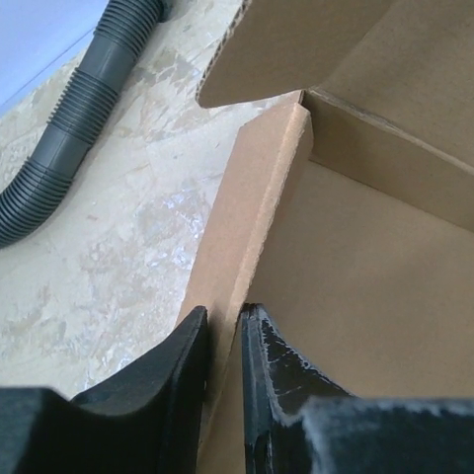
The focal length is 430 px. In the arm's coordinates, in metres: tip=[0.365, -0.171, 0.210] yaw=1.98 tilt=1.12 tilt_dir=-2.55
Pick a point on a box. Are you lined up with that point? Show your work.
Box: pixel (436, 224)
Where the gripper would land, going straight down: (230, 310)
Gap right in the image ≈ 0.077 m
Gap up in the image ≈ 0.052 m
Image right, in the arm's axes = (cos(yaw), sin(yaw)) = (cos(1.98), sin(1.98)) = (-0.398, 0.917)
Image up, in the arm's axes = (-sin(yaw), cos(yaw)) = (-0.917, -0.398)
Move = gap right · image right + gap up · image up = 0.077 · (-0.398, 0.917) + 0.052 · (-0.917, -0.398) = (-0.078, 0.050) m
Target = tip + move = (0.365, -0.171) + (-0.078, 0.050) = (0.287, -0.121) m
Length of the move = √((-0.078)² + 0.050²) = 0.093 m
Lined up (within 0.02 m)? 0.093 ≥ 0.02, so no
